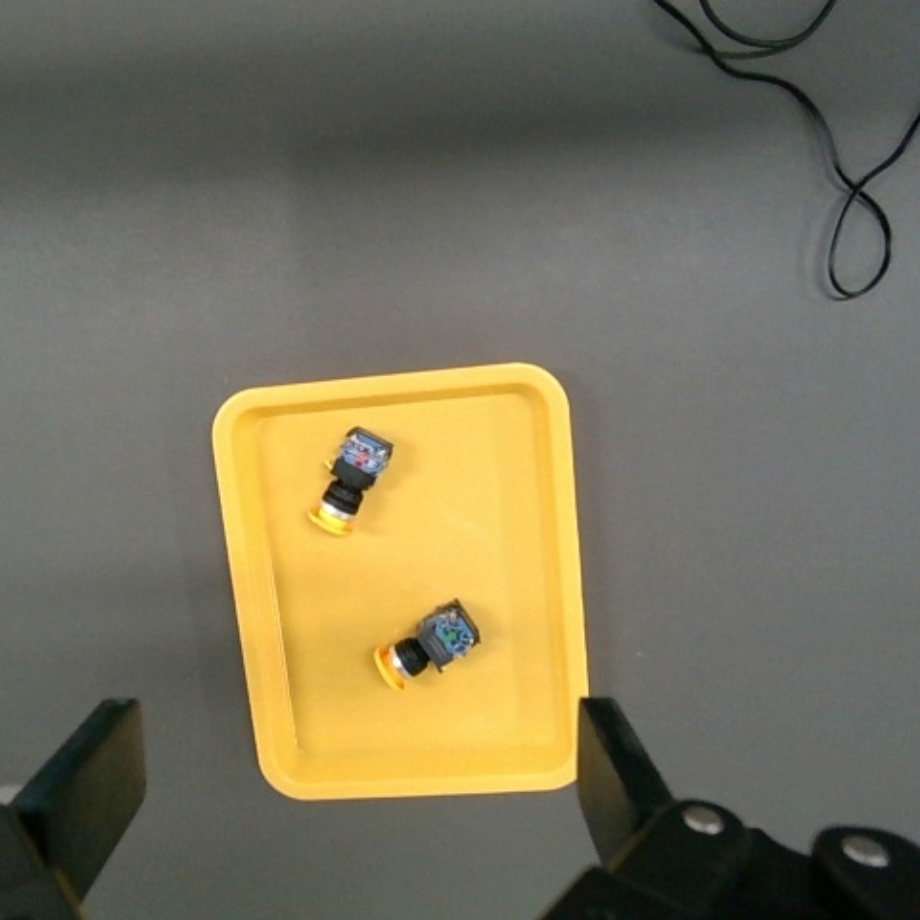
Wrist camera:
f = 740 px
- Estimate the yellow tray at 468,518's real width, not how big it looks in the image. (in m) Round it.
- 0.26m
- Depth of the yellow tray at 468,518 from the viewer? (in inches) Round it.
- 23in
